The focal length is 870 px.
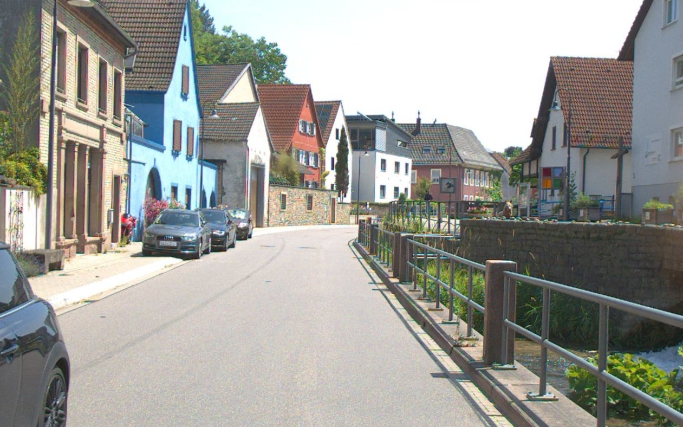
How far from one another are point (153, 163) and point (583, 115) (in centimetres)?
2291

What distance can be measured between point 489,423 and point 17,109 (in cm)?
1752

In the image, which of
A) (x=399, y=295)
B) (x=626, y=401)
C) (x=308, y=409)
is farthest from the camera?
(x=399, y=295)

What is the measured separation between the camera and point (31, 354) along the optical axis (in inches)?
191

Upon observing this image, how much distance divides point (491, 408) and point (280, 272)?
52.7 feet

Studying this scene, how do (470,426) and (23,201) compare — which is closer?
(470,426)

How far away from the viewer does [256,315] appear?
14453 millimetres

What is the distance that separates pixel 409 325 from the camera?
14.0m

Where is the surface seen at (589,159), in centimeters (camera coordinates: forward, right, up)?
(4591, 1306, 269)

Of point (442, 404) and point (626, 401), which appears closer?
point (442, 404)

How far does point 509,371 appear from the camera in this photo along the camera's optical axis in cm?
917

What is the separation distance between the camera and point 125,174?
3354 cm

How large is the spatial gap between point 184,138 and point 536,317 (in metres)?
30.9

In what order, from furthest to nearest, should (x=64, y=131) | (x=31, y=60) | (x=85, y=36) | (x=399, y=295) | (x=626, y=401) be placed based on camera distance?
(x=85, y=36)
(x=64, y=131)
(x=31, y=60)
(x=399, y=295)
(x=626, y=401)

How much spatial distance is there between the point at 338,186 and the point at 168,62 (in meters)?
38.1

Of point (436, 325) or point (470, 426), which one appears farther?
point (436, 325)

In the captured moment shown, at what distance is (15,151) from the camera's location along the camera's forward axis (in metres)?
21.8

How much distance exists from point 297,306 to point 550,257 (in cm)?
555

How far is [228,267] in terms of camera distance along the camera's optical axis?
2465 centimetres

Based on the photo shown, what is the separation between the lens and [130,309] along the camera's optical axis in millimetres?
14506

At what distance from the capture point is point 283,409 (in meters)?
7.49

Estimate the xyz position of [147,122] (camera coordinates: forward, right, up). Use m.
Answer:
(40.76, -9.00, 4.03)

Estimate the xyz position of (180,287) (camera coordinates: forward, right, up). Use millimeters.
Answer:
(18470, -3393, -1487)
